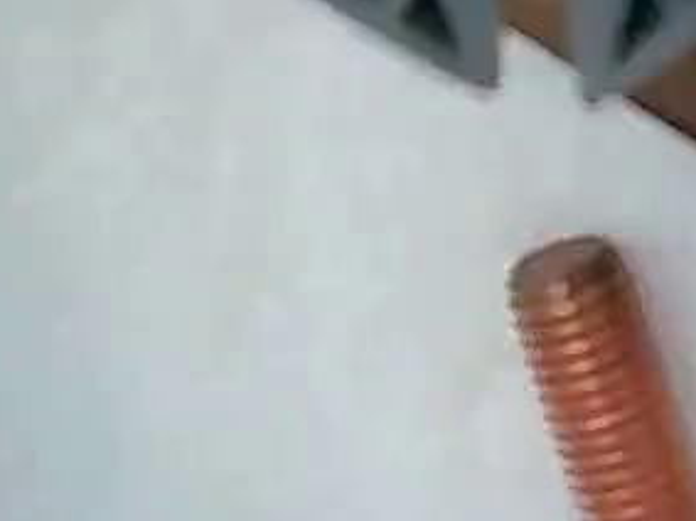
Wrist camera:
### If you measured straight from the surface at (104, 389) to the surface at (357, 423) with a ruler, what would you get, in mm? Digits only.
42

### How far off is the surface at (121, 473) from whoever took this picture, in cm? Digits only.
17.3

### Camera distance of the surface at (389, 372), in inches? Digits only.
7.4

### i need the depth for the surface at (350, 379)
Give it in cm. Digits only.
18.5

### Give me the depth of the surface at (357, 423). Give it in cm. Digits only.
18.2

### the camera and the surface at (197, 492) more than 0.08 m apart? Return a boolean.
true

